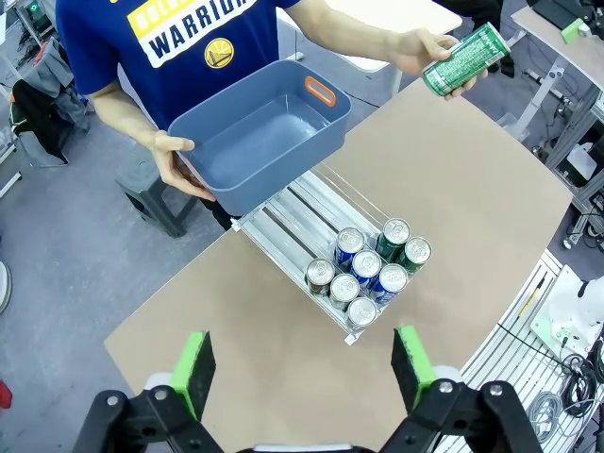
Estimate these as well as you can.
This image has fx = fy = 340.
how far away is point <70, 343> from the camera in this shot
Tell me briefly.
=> About 59.9 inches from the camera.
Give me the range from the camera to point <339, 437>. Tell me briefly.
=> Somewhere near 23.7 inches.
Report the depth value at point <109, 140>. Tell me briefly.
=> Its depth is about 81.0 inches.
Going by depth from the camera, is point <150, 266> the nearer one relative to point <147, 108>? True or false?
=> false
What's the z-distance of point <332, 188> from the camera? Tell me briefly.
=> Roughly 31.8 inches.
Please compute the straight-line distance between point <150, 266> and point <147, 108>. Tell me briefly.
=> Looks like 48.3 inches.
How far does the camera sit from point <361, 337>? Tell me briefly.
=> That's 26.8 inches.
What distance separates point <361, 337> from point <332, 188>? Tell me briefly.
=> My estimate is 13.9 inches.
